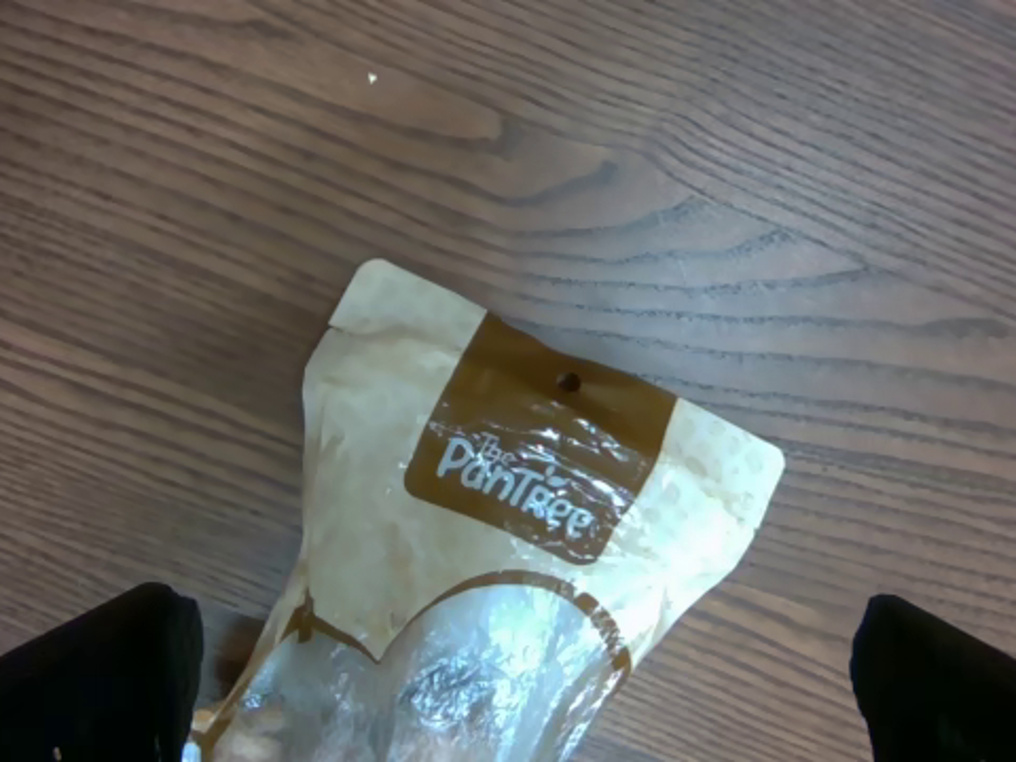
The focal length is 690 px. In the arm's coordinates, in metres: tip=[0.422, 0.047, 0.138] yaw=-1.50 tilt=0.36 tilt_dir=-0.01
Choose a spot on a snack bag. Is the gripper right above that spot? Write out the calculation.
Snack bag: at (519, 530)
Where the gripper would land: (508, 453)
Gap right in the picture ≈ 0.003 m
Gap up in the picture ≈ -0.025 m
Picture right, in the arm's axes = (cos(yaw), sin(yaw)) = (cos(-1.50), sin(-1.50)) = (0.071, -0.997)
Picture up, in the arm's axes = (-sin(yaw), cos(yaw)) = (0.997, 0.071)
Move = gap right · picture right + gap up · picture up = 0.003 · (0.071, -0.997) + (-0.025) · (0.997, 0.071) = (-0.025, -0.005) m
Goal = tip + move = (0.422, 0.047) + (-0.025, -0.005) = (0.397, 0.042) m
Distance to move = √((-0.025)² + (-0.005)²) = 0.025 m
Lined up (within 0.02 m)? 0.025 ≥ 0.02, so no
